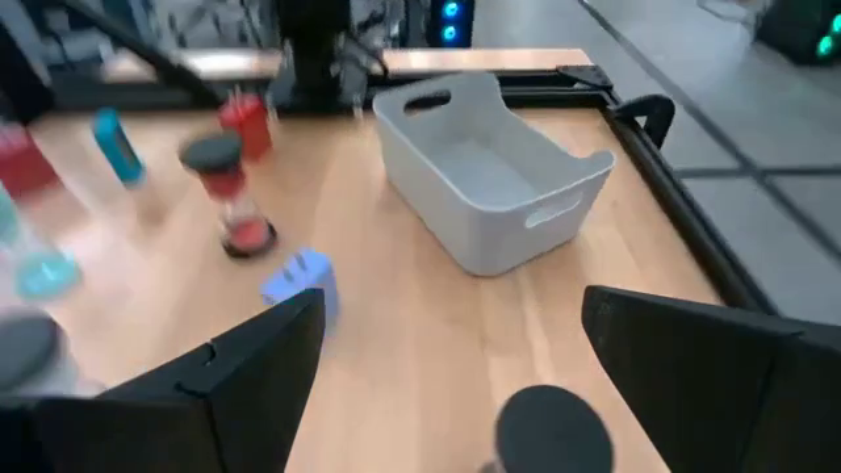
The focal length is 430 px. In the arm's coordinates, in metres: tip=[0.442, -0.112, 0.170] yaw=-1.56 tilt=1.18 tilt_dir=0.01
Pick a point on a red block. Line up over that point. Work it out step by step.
Red block: at (243, 113)
Where the gripper would land: below the picture
Error right in the picture ~ -0.193 m
Error up in the picture ~ 0.340 m
Picture right, in the arm's axes = (cos(yaw), sin(yaw)) = (cos(-1.56), sin(-1.56)) = (0.011, -1.000)
Picture up, in the arm's axes = (-sin(yaw), cos(yaw)) = (1.000, 0.011)
Move = error right * picture right + error up * picture up = -0.193 * (0.011, -1.000) + 0.340 * (1.000, 0.011) = (0.338, 0.197) m
Target = tip + move = (0.442, -0.112) + (0.338, 0.197) = (0.780, 0.085) m
Length of the move = sqrt(0.338**2 + 0.197**2) = 0.391 m
Lined up before moving (within 0.02 m)? 0.391 >= 0.02, so no
